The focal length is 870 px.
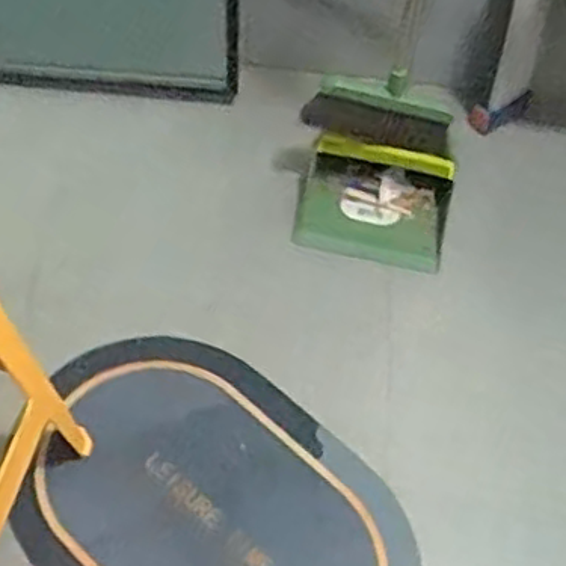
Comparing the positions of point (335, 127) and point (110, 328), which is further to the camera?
point (110, 328)

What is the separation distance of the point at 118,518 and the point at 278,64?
93.0cm

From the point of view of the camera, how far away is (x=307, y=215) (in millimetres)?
1528

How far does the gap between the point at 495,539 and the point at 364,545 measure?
0.303 meters

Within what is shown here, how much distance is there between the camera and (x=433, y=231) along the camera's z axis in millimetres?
1465

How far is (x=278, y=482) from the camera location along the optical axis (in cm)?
123.2

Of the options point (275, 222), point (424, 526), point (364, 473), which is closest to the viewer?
point (364, 473)

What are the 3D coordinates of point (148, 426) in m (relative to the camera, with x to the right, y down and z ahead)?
(-0.193, 0.207, 1.251)

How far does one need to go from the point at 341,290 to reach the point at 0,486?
2.118ft

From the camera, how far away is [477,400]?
145.0cm

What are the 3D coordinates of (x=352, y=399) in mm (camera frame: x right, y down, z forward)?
(119, 199, 1476)

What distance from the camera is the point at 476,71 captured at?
5.282 feet

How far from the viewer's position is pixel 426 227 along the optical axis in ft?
4.839

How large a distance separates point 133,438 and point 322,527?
0.967ft

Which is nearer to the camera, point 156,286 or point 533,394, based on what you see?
point 533,394

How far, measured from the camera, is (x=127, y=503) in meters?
1.192

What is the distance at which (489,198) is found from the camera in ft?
4.737

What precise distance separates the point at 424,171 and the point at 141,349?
0.546 m

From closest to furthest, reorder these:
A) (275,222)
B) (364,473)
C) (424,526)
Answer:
1. (364,473)
2. (424,526)
3. (275,222)

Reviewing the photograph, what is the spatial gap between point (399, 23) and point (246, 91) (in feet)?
1.010

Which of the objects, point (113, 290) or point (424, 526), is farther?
point (113, 290)

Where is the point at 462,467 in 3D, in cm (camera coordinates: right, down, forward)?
(30.0, 30.7, 143.2)

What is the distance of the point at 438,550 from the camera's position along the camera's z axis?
54.15 inches
